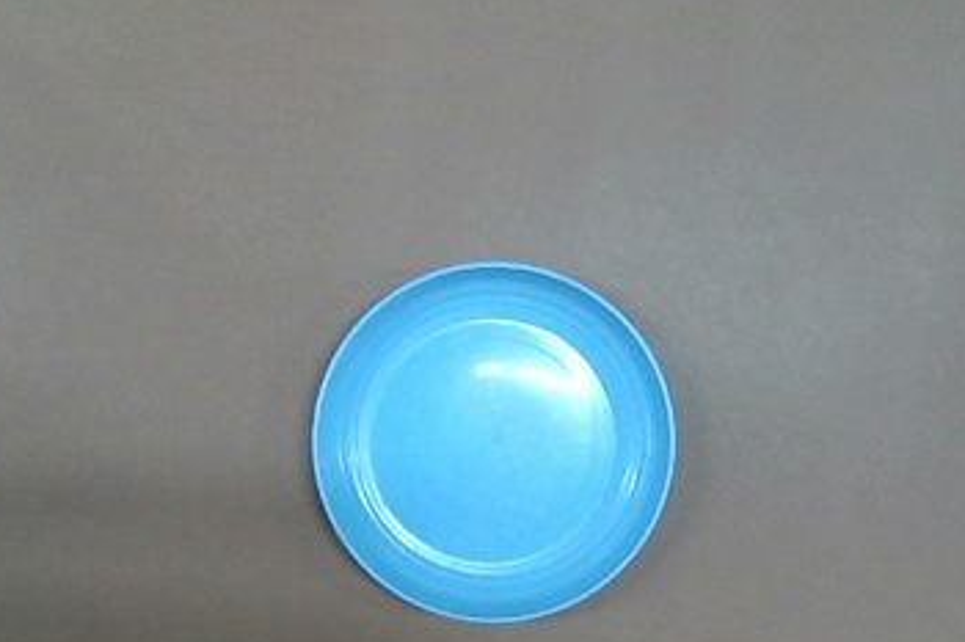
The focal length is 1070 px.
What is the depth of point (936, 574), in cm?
60.1
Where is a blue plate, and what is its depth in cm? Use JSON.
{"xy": [492, 422], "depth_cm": 60.1}
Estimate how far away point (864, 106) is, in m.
0.583
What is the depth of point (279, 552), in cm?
61.6
